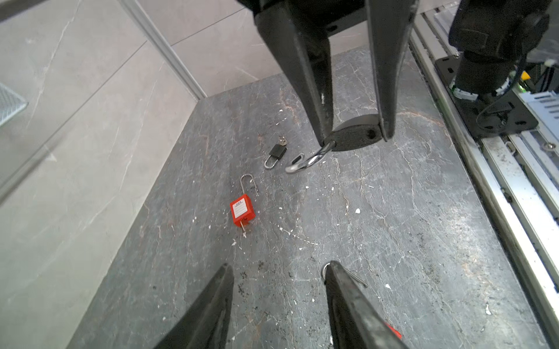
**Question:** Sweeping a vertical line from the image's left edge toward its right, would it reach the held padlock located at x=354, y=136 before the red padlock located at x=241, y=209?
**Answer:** No.

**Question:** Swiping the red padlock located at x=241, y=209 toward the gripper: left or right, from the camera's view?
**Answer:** Right.

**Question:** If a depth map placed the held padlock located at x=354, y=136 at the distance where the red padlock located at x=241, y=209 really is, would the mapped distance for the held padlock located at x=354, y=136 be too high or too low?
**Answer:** Too high.

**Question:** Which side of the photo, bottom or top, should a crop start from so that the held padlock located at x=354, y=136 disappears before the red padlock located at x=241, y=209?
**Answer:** Top.

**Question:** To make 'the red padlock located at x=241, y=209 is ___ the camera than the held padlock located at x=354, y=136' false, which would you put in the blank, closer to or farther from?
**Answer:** Closer to.

